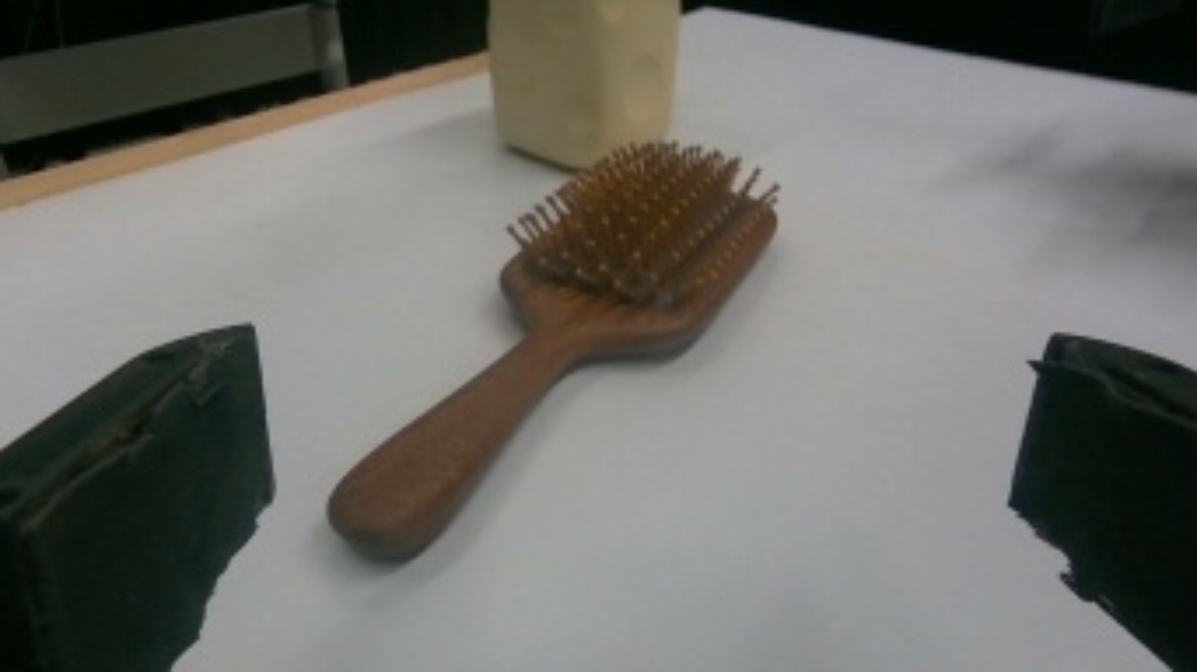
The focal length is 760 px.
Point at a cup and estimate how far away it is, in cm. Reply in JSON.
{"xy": [586, 36], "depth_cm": 35.9}
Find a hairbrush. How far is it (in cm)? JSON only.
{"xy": [600, 309], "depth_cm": 26.5}
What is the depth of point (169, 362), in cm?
7.9
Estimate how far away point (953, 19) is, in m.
0.704
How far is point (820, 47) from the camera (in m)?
0.621
